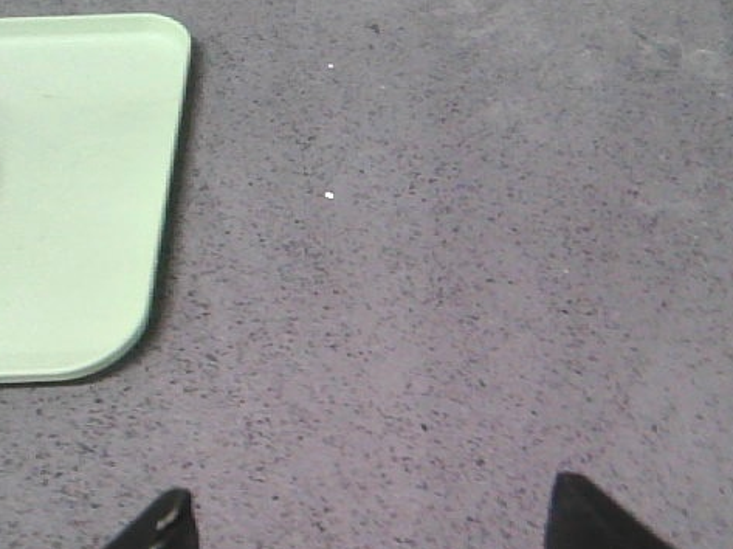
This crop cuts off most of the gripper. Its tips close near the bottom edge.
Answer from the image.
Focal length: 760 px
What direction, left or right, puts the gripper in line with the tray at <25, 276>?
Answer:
Left.
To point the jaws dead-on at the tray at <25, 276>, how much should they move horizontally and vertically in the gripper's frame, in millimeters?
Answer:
Left by 167 millimeters / down by 34 millimeters.
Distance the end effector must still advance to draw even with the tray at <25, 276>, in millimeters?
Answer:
251 millimeters.
